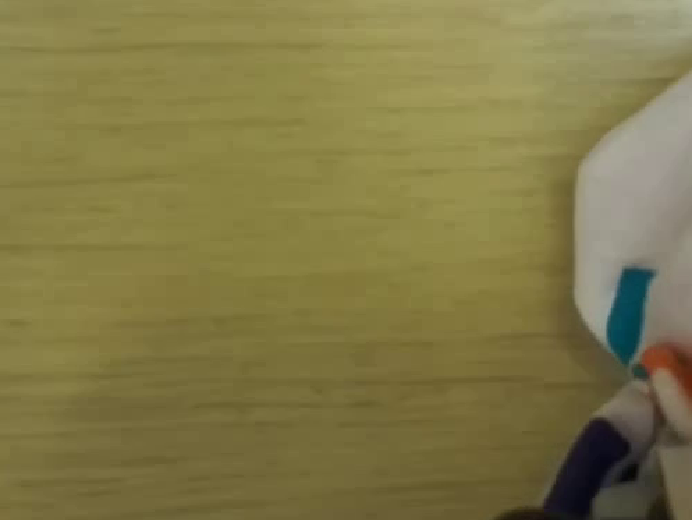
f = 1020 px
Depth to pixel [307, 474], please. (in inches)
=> That's 7.6 in.
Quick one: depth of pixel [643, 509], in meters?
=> Close to 0.130 m.
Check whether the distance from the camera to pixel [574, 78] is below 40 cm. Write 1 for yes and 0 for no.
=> 1
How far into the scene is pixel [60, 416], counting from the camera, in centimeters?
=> About 19.4 cm.
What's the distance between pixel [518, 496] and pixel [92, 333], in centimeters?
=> approx 8.3 cm
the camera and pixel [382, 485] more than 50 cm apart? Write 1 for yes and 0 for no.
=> 0
